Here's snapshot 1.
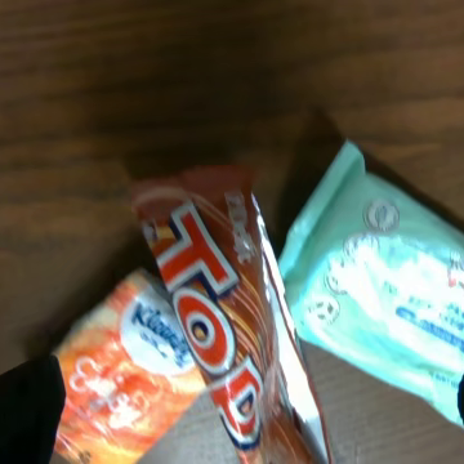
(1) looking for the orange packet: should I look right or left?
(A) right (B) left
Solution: (B) left
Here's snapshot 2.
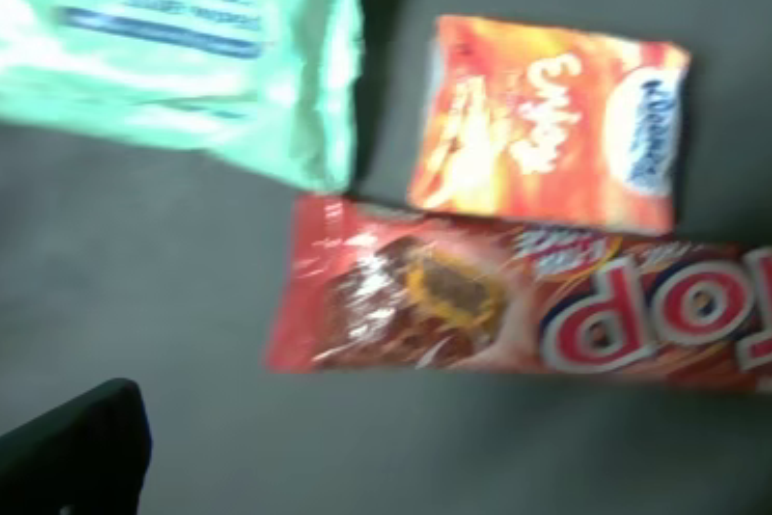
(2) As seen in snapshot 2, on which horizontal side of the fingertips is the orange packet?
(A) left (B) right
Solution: (B) right
